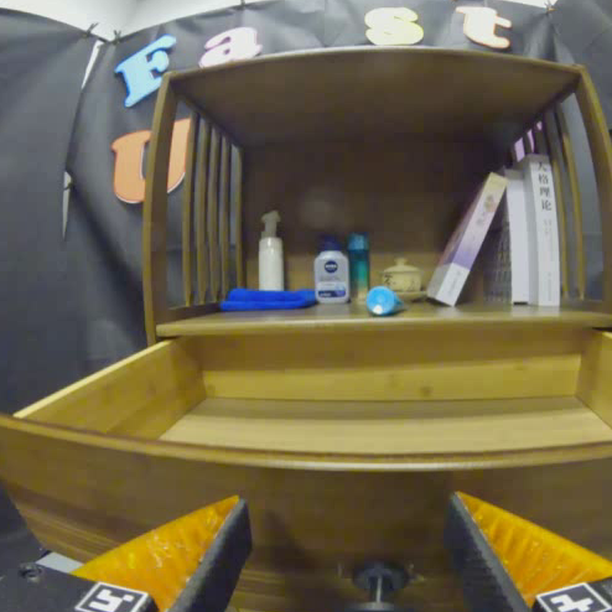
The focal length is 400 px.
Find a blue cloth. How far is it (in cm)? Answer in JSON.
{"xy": [248, 299], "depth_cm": 59.9}
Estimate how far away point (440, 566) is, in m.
0.148
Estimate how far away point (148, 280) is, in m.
0.400
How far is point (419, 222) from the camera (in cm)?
70.8
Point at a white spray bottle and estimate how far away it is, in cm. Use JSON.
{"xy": [270, 249], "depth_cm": 68.3}
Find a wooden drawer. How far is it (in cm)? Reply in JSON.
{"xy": [341, 423], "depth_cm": 42.7}
